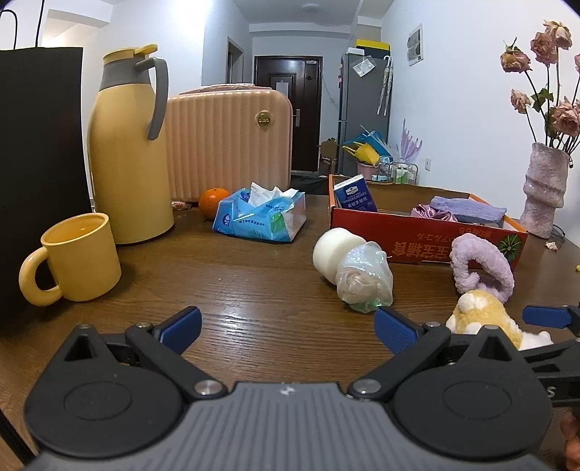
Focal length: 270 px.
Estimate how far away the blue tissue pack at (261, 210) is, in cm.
42.8
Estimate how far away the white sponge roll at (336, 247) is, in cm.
29.6
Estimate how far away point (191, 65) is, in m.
2.179
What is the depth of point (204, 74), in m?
2.285
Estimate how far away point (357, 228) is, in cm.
33.8
